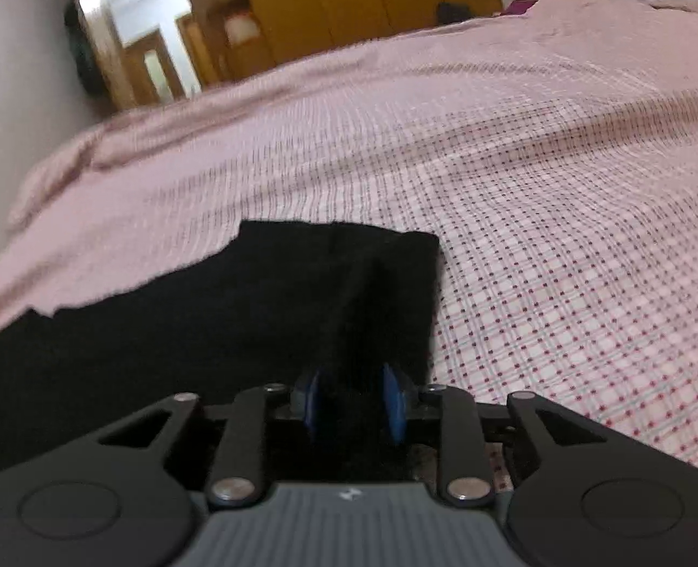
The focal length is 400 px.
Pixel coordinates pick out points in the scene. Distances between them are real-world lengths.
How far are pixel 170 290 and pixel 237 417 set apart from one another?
0.195 m

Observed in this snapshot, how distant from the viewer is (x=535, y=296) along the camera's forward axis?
16.0 centimetres

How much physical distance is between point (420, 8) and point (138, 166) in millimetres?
2535

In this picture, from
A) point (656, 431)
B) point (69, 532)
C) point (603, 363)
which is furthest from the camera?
point (603, 363)

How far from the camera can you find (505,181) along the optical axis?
0.236m

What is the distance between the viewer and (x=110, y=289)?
0.998ft

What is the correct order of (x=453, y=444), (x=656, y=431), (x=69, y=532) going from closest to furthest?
(x=69, y=532) → (x=453, y=444) → (x=656, y=431)

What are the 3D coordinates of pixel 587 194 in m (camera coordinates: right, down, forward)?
(0.138, -0.051, 0.199)

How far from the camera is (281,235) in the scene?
261mm

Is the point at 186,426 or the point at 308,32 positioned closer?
the point at 186,426

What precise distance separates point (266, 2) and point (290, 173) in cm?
274.6

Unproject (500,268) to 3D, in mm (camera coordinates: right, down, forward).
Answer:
(72, -7, 181)

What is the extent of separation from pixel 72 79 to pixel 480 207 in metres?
3.388

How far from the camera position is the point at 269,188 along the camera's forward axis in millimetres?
339

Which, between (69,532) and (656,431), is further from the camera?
(656,431)

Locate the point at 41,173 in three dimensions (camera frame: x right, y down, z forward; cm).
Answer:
(-89.8, -32.2, 88.7)

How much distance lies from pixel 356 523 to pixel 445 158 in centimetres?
27.1

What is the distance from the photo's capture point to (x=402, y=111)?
411 mm

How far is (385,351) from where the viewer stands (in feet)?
0.488

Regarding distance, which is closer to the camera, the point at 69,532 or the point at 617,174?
the point at 69,532

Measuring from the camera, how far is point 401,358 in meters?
0.146

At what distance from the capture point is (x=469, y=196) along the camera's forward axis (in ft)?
0.768

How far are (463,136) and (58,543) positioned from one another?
32.6 cm
